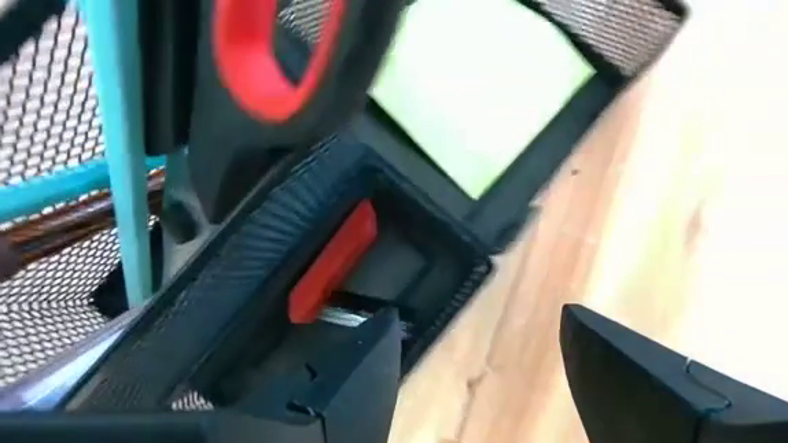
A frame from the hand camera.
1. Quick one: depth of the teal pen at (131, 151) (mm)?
About 92 mm.
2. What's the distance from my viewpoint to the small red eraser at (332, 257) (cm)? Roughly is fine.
Estimated at 16 cm.
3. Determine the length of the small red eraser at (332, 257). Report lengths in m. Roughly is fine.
That's around 0.05 m.
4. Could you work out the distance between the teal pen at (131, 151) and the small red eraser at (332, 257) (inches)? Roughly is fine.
The distance is about 3 in.
